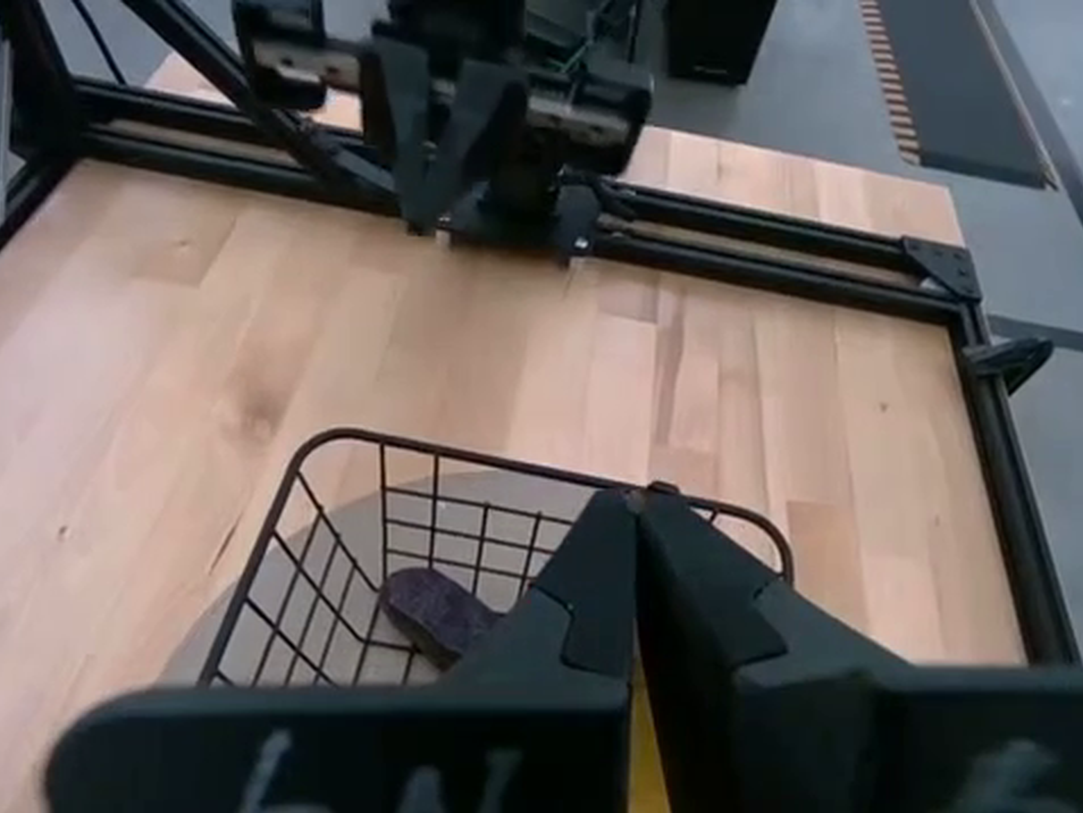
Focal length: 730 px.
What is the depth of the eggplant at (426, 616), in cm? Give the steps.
Actual size ≈ 3.8 cm
Edge pixels: (408, 636), (458, 583)
Apparent size = √((458 - 408)² + (636 - 583)²) = 73 px
Distance from the camera = focal length · actual size / apparent size = 730 · 3.8 / 73 = 38.0 cm
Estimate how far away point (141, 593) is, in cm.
40.0
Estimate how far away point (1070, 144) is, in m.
2.887
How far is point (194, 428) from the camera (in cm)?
46.4
